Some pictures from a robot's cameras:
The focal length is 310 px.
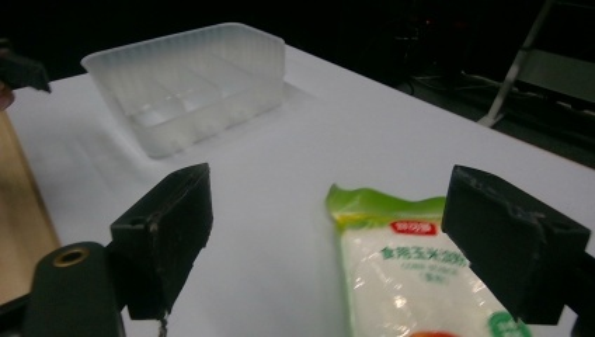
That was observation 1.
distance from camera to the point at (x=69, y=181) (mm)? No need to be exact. 343
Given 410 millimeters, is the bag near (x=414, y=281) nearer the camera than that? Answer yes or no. Yes.
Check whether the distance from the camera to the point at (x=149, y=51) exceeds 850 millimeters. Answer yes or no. No.
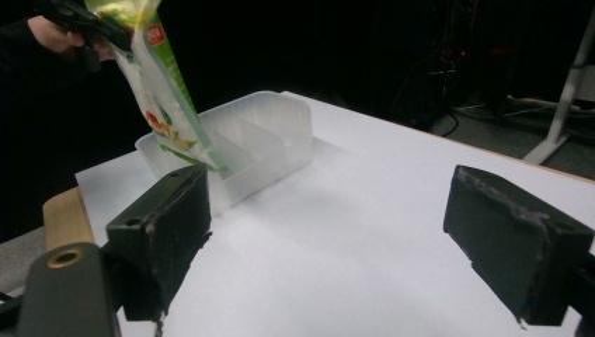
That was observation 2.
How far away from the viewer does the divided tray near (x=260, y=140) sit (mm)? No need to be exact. 484
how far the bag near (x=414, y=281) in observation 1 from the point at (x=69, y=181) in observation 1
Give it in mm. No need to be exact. 370
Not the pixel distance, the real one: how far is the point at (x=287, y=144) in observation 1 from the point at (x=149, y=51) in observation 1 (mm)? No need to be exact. 234
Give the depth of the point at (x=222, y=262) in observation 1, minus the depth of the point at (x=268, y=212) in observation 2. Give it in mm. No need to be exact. -135
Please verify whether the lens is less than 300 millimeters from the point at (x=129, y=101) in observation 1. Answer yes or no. No.
